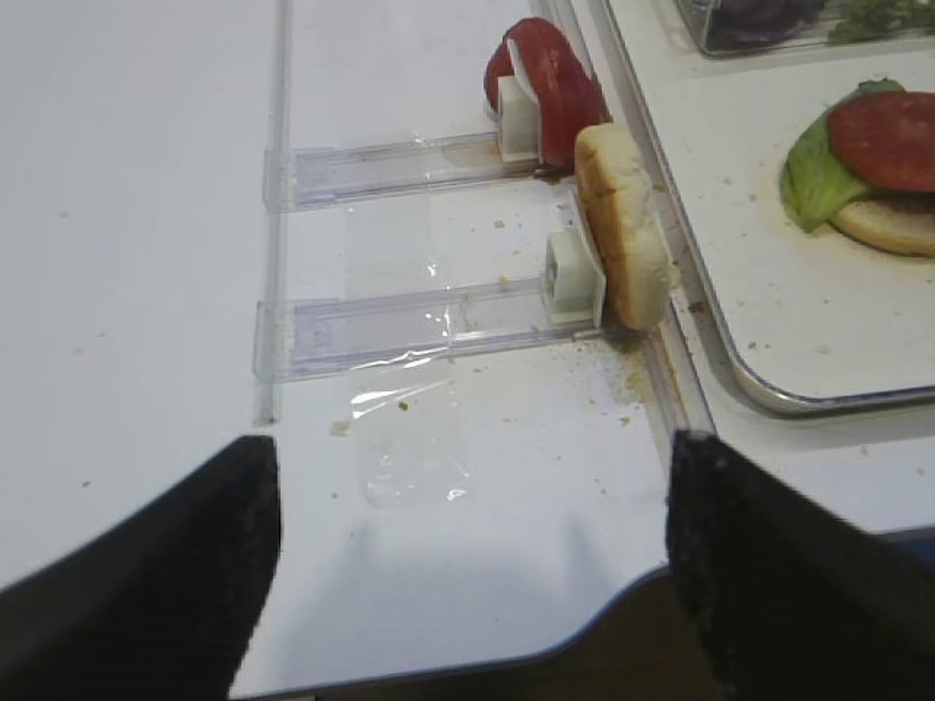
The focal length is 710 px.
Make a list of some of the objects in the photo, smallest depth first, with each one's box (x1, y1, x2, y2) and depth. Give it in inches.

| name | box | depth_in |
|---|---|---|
| bread bun | [574, 123, 669, 330] | 10.0 |
| white plastic slider | [545, 228, 606, 327] | 11.6 |
| clear tape | [345, 194, 469, 508] | 11.8 |
| white tray | [609, 0, 935, 413] | 12.5 |
| bread bun | [831, 196, 935, 257] | 12.9 |
| tomato slice | [828, 92, 935, 193] | 13.1 |
| tomato slice | [485, 18, 606, 166] | 13.3 |
| green lettuce leaf | [780, 79, 904, 232] | 13.5 |
| white plastic slider | [497, 39, 542, 162] | 13.6 |

